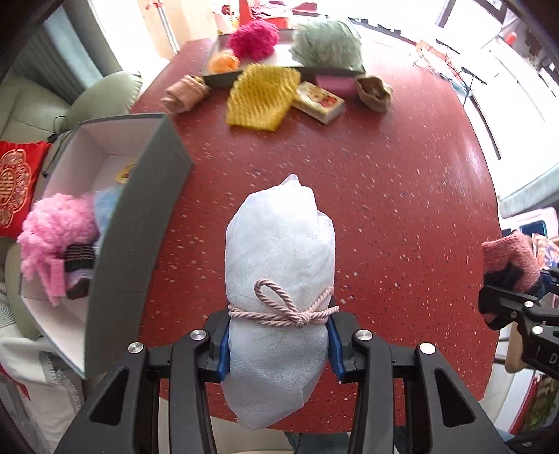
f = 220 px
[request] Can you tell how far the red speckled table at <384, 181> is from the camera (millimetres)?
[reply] 262
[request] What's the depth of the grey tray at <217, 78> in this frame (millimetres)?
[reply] 284
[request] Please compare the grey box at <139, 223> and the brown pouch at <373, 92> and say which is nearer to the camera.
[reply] grey box
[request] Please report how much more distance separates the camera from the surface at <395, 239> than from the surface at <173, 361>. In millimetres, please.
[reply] 183
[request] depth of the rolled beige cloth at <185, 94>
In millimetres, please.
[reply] 256
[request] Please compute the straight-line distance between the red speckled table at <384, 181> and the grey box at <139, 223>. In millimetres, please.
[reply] 301
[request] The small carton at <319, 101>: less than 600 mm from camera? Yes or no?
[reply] Yes
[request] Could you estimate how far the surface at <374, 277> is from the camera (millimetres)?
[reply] 232
